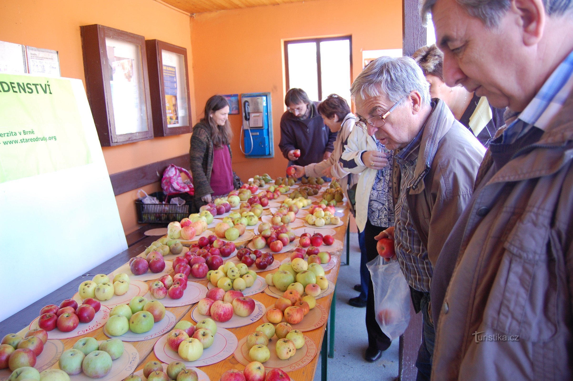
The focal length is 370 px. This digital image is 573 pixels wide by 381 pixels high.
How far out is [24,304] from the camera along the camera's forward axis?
77.4 inches

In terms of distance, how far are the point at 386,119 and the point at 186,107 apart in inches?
193

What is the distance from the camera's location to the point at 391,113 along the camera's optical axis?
4.72 feet

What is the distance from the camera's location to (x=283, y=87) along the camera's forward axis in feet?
20.2

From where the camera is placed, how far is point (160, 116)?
5.08m

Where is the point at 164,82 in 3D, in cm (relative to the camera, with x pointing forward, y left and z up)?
(521, 172, 152)

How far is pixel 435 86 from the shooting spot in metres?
1.92

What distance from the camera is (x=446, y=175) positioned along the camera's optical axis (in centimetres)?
122

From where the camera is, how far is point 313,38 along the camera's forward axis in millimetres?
6027

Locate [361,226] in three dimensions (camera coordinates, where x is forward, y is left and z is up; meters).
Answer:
(2.62, -0.53, -0.26)

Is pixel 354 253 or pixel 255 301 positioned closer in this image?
pixel 255 301

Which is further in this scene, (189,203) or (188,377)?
(189,203)

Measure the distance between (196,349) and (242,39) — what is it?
5771 millimetres

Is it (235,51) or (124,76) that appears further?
(235,51)

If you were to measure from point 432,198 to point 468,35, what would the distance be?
658 millimetres

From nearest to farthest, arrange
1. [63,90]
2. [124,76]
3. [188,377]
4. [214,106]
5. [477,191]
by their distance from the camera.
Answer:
1. [477,191]
2. [188,377]
3. [63,90]
4. [214,106]
5. [124,76]

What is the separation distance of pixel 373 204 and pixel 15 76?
231 cm

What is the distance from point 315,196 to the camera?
3578 millimetres

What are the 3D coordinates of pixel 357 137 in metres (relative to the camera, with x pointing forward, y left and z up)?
(2.64, -0.51, 0.38)

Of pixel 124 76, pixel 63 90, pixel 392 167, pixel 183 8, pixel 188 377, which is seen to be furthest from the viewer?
pixel 183 8

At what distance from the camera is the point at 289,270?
1.79 meters

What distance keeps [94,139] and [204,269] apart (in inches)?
57.2

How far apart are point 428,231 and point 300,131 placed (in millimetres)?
3253
